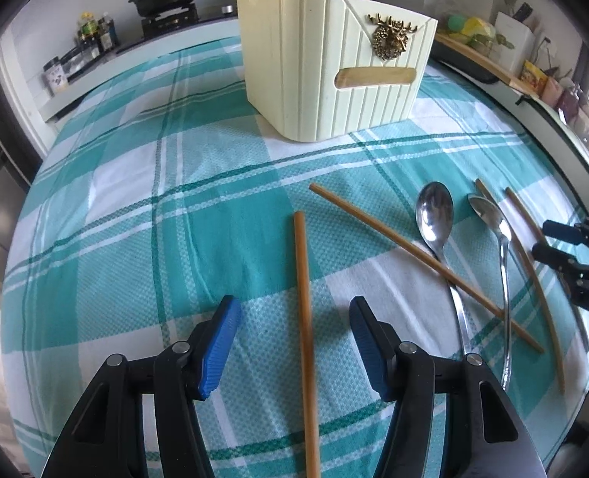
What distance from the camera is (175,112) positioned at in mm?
221

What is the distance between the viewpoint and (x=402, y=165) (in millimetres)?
177

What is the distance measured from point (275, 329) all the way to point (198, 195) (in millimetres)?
106

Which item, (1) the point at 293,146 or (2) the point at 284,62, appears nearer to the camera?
(2) the point at 284,62

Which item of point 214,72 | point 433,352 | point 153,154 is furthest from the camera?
point 214,72

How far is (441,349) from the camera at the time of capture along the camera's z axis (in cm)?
10.6

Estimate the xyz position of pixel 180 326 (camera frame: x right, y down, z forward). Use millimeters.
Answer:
(-62, 48, 113)

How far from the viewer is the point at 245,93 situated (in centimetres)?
23.5

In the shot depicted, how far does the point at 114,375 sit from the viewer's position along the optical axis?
53 mm

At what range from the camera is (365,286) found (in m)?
0.126

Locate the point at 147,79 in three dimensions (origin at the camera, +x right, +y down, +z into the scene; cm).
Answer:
(-27.2, -29.8, 30.5)

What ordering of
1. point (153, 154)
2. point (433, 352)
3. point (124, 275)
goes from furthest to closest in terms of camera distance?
point (153, 154) > point (124, 275) > point (433, 352)

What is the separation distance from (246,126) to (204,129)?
42 mm

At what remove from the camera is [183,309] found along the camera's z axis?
0.118 meters

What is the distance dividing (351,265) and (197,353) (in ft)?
0.305

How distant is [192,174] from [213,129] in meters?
0.059

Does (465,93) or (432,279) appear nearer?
(432,279)

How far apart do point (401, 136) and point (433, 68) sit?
362 millimetres

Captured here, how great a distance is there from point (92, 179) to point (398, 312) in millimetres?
286

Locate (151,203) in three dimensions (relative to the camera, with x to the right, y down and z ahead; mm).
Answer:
(-107, -27, 154)

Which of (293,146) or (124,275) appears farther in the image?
(293,146)

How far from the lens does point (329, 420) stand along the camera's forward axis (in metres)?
0.090

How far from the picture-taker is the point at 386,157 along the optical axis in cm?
18.1
